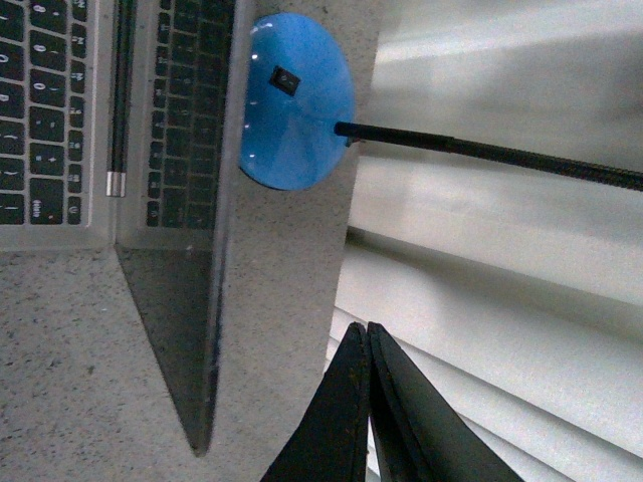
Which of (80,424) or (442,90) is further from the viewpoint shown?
(442,90)

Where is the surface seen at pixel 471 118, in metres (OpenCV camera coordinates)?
(0.131, -0.111, 0.347)

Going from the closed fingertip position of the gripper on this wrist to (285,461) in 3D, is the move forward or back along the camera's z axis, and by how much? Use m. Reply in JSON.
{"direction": "back", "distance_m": 0.042}

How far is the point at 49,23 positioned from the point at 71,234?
0.11 metres

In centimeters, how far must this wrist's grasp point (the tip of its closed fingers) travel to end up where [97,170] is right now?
21.1

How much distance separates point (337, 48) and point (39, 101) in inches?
9.03

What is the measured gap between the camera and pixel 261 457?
424 mm

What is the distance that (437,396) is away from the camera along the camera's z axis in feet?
0.24

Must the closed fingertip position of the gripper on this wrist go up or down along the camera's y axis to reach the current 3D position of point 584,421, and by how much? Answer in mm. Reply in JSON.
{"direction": "down", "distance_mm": 94}

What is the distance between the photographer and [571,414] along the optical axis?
0.27m

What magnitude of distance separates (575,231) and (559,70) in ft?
0.38

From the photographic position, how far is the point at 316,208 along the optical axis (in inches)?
15.39

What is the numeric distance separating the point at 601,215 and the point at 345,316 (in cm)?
25.8

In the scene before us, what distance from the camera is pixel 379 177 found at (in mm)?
404

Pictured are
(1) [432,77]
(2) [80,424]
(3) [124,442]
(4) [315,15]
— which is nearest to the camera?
(2) [80,424]

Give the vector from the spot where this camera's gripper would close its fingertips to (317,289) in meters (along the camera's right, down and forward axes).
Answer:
(-0.012, 0.023, 0.321)

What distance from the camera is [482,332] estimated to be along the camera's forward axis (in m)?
0.32

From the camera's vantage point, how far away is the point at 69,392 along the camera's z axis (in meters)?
0.27

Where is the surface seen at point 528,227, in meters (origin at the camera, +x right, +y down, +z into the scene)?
(0.152, -0.014, 0.292)

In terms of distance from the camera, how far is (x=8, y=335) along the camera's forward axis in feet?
0.77

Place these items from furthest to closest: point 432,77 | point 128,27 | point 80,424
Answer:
point 432,77 → point 80,424 → point 128,27

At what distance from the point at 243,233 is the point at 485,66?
239mm

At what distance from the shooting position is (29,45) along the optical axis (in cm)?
20.4

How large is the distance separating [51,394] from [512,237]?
1.119ft

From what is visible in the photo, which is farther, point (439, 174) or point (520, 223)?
point (439, 174)

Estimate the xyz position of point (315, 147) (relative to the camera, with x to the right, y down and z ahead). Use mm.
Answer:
(-5, -84, 339)
